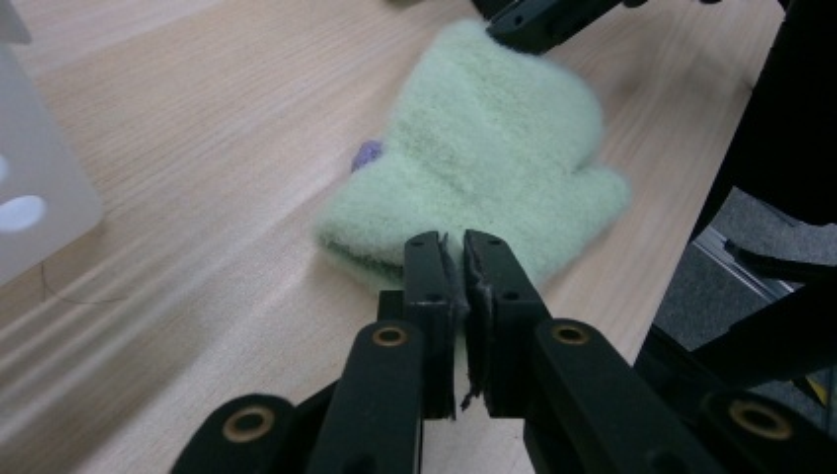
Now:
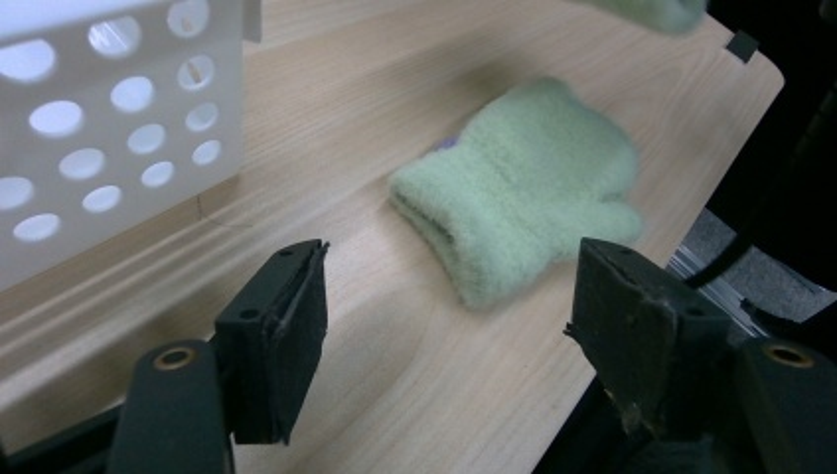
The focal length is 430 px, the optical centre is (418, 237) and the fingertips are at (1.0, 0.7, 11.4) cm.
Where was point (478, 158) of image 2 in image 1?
[419, 170]
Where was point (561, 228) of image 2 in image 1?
[541, 238]
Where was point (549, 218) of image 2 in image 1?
[524, 230]
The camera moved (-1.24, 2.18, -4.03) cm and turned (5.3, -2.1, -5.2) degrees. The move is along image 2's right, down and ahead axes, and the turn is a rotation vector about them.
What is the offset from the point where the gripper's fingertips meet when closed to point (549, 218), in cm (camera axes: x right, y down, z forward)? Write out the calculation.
Match in image 1: (524, 230)
Lens distortion: small
Without the rotation = (524, 230) rotated by (-5.3, 2.1, 5.2) degrees = (540, 280)
Parallax in y = 280 - 218 = 62 px
Pixels from centre = 280 - 237 = 43 px
Depth = (focal length * move down - pixels from centre * move ahead) / parallax = (430 * 2.18 - 43 * (-4.03)) / 62 = (937.4 - (-173.29)) / 62 = 1110.69 / 62 = 17.9 cm
Right of the camera = (x - centre x) * depth / focal length = (549 - 418) * 17.9 / 430 = 5.5 cm
Down from the camera = (y - centre y) * depth / focal length = (218 - 237) * 17.9 / 430 = -0.8 cm
Offset = (right, down, depth) - fingertips = (5.5, -0.8, 17.9) - (1.0, 0.7, 11.4) = (4.5, -1.5, 6.5) cm
Between the fingers? no
